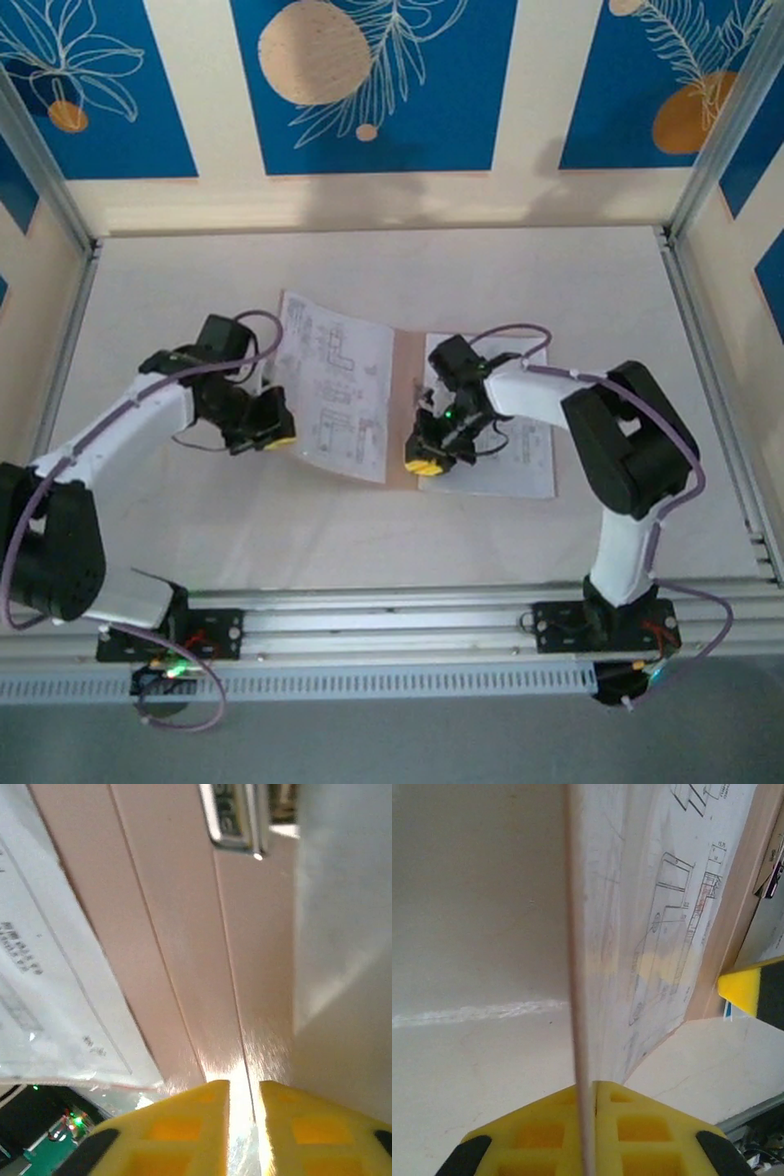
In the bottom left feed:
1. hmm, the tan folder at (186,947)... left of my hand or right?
Going by the photo, left.
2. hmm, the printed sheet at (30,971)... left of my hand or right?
Going by the photo, left.
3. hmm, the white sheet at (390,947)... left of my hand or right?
Going by the photo, right.
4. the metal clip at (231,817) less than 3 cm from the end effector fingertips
no
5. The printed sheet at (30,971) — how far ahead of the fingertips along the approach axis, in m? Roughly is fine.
Estimated 0.03 m.
